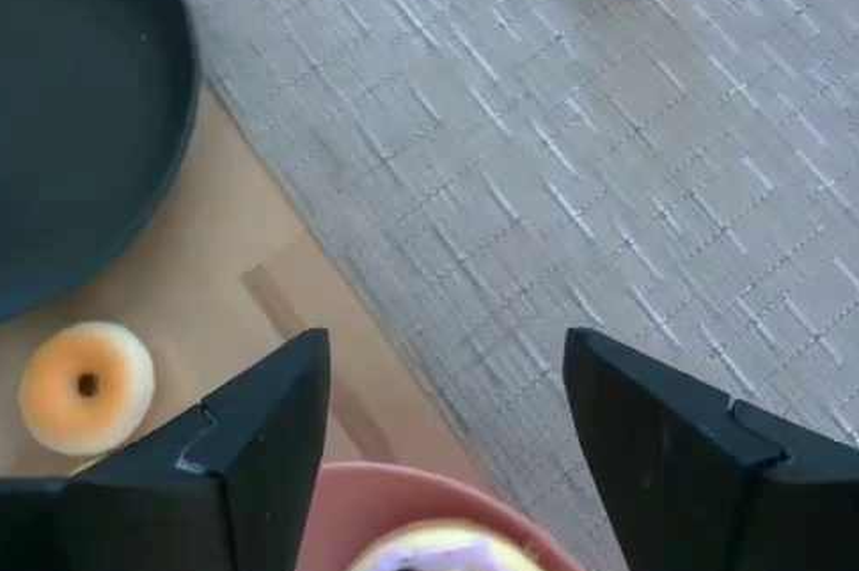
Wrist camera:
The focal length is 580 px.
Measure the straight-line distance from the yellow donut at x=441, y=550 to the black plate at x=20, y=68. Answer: 26.4 centimetres
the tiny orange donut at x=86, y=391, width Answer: 4.8 centimetres
